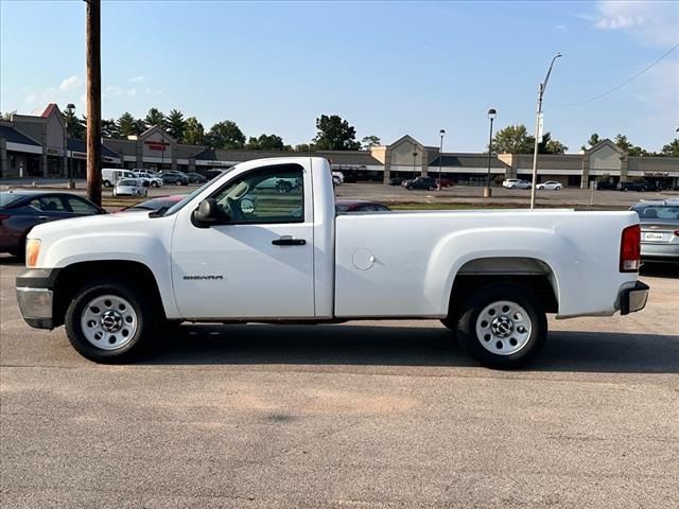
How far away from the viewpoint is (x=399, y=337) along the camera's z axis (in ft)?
24.2

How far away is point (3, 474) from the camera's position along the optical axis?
388cm

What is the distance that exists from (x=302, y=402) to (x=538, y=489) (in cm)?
207

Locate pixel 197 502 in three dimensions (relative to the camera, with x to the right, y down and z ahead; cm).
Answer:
(-78, 137, 351)

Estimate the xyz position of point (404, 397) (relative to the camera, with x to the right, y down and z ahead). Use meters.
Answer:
(0.54, 1.18, 5.27)

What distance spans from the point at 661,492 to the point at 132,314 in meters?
4.65

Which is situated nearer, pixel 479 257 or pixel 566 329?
pixel 479 257

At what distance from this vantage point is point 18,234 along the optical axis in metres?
12.9

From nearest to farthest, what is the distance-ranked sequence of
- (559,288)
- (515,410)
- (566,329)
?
(515,410) < (559,288) < (566,329)

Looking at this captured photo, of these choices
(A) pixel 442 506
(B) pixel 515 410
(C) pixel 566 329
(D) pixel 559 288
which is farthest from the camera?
(C) pixel 566 329

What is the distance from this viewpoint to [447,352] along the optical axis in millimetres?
6695

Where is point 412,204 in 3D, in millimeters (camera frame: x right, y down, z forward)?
(4804, -3331, 41938)

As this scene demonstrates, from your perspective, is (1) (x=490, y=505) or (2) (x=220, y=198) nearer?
(1) (x=490, y=505)

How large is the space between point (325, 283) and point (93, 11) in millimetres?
12084

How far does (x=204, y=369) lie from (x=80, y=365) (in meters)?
1.25

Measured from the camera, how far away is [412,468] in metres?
3.93

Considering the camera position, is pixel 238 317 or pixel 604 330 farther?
pixel 604 330

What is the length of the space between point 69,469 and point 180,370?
6.94ft

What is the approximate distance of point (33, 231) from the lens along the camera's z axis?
6.28 meters

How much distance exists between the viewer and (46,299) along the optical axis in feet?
20.0

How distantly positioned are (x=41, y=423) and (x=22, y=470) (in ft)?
2.63

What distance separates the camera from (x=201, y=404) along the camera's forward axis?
510 centimetres

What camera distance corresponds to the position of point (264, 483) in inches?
147
